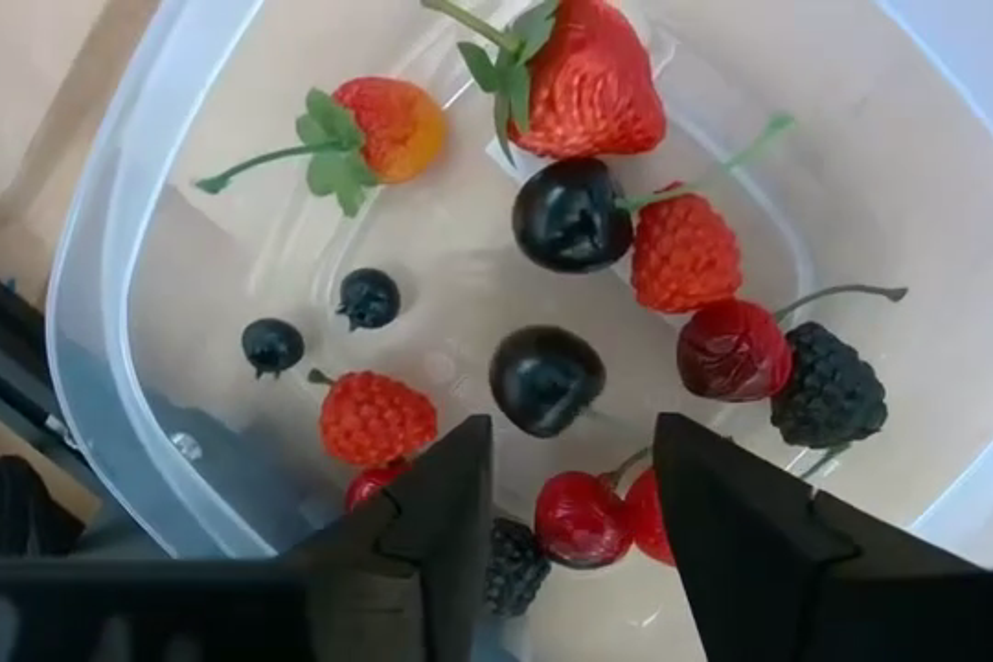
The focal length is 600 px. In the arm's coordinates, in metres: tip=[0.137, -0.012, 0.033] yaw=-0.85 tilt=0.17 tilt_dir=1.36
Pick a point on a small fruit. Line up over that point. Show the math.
Small fruit: pixel (545, 376)
Going straight down, the gripper lands at: (563, 396)
Gap right in the image ~ -0.005 m
Gap up in the image ~ 0.005 m
Image right, in the arm's axes = (cos(yaw), sin(yaw)) = (cos(-0.85), sin(-0.85)) = (0.660, -0.751)
Image up, in the arm's axes = (-sin(yaw), cos(yaw)) = (0.751, 0.660)
Move = gap right * image right + gap up * image up = -0.005 * (0.660, -0.751) + 0.005 * (0.751, 0.660) = (0.000, 0.007) m
Target = tip + move = (0.137, -0.012) + (0.000, 0.007) = (0.137, -0.005) m
Distance to move = sqrt(0.000**2 + 0.007**2) = 0.007 m
Lined up to begin with (within 0.02 m)? 0.007 < 0.02, so yes
